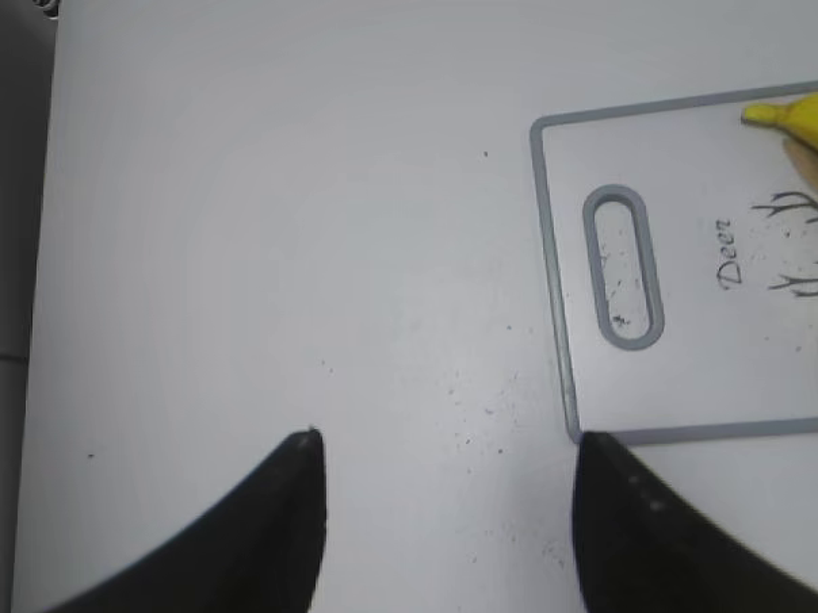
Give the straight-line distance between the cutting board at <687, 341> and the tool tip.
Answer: 33.1 centimetres
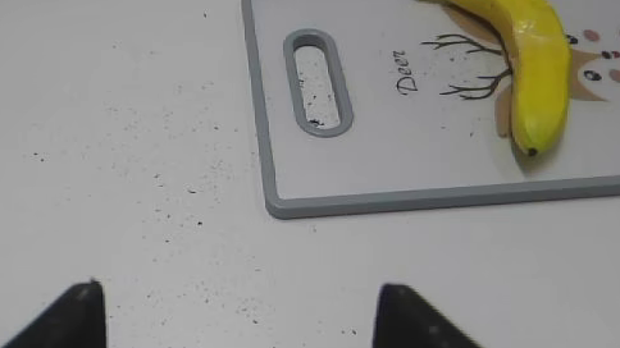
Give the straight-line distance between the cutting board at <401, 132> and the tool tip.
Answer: 33.1 centimetres
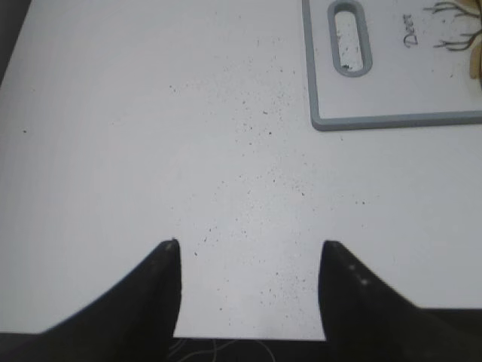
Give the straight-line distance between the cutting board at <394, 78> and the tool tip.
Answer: 32.9 centimetres
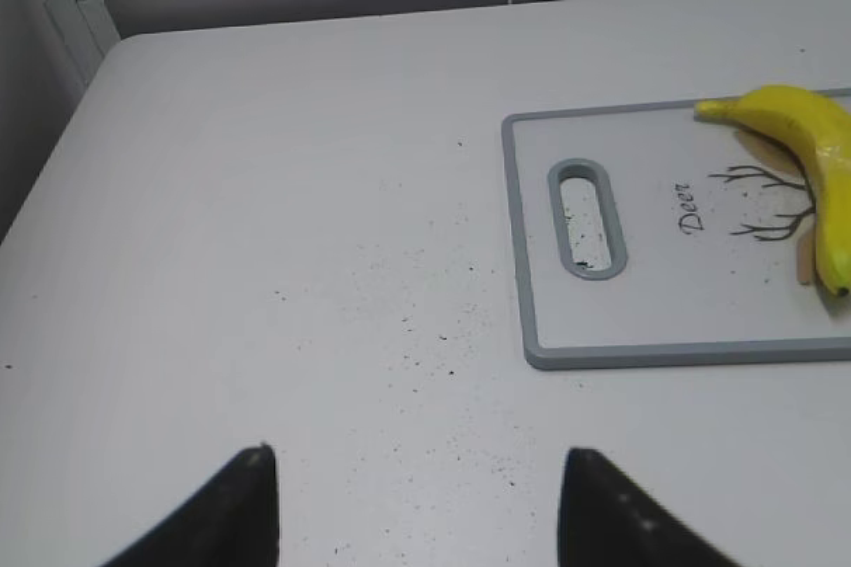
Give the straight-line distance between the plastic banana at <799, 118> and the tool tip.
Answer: 43.8 centimetres
